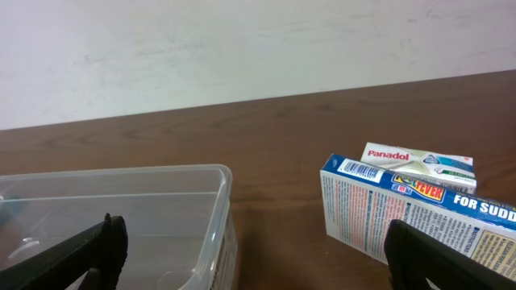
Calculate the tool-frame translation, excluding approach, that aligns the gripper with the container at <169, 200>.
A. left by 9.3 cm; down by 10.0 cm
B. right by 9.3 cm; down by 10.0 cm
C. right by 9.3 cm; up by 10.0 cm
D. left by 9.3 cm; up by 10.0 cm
A
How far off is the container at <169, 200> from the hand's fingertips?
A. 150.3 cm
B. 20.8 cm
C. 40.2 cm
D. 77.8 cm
B
